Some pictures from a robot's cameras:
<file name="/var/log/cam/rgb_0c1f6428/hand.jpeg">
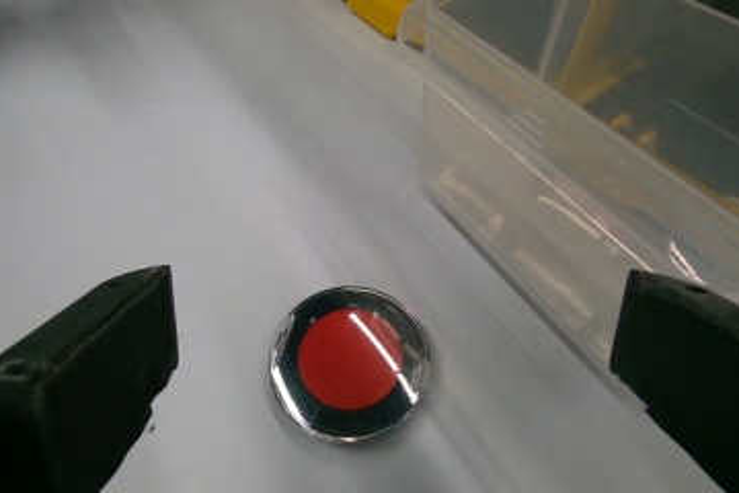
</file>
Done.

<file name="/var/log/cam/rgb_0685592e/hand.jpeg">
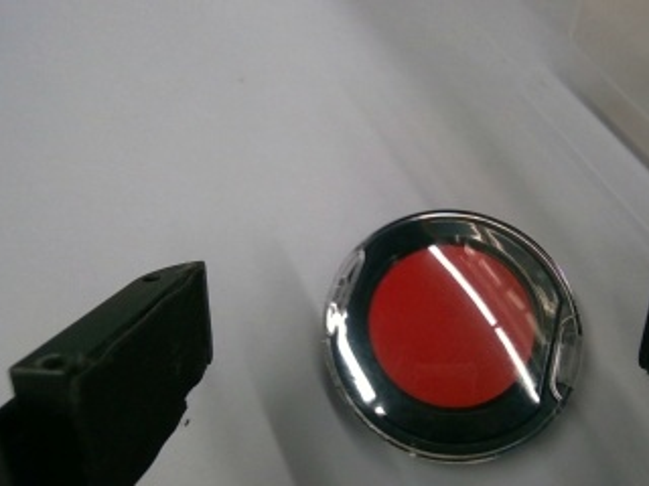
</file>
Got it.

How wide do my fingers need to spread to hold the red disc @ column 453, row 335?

0.041 meters

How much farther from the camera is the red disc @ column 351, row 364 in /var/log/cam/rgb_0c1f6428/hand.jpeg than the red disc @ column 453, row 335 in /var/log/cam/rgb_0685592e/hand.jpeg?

0.063 meters

